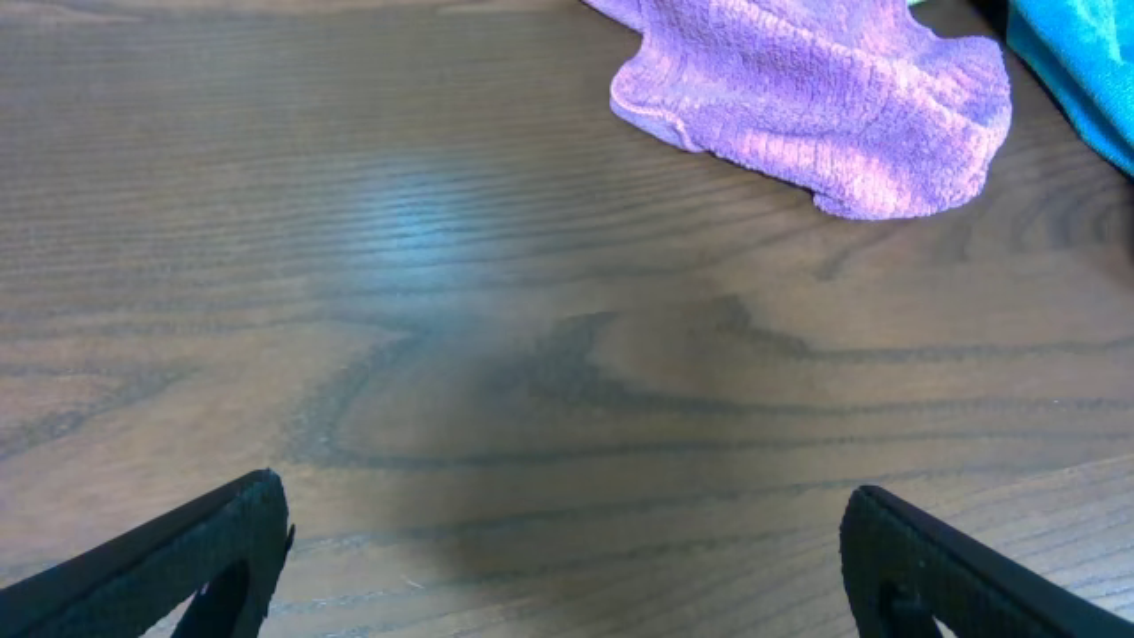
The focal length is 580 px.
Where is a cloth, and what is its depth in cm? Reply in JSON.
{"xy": [815, 98], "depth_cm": 25.1}
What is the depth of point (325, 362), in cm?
21.0
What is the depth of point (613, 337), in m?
0.231
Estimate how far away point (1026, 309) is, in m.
0.266
